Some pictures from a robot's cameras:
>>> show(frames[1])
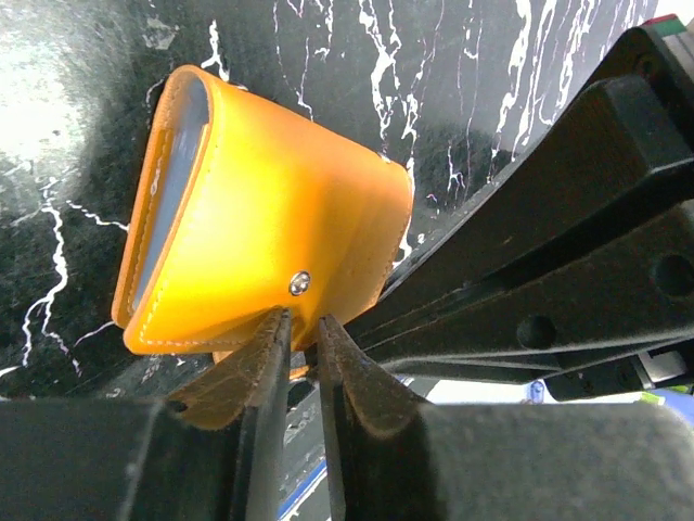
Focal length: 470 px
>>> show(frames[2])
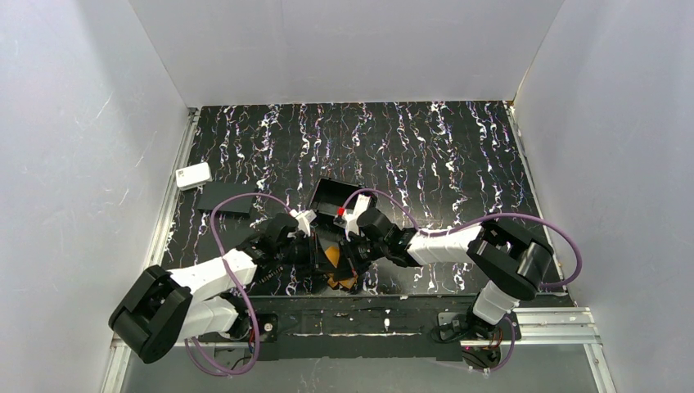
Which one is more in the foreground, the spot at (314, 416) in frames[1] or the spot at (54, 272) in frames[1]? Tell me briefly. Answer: the spot at (54, 272) in frames[1]
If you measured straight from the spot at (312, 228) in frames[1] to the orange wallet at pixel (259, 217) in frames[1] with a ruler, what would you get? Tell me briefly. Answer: Around 2.3 cm.
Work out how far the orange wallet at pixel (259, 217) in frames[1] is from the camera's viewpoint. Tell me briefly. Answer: Close to 12.2 cm.
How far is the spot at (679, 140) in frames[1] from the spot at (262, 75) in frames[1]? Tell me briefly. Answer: About 10.8 cm.
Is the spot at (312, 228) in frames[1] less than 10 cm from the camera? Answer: No
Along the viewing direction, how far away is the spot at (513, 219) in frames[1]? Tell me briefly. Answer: I'd say 11.7 cm.
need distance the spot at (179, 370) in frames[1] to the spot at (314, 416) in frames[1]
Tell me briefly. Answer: About 11.4 cm apart.
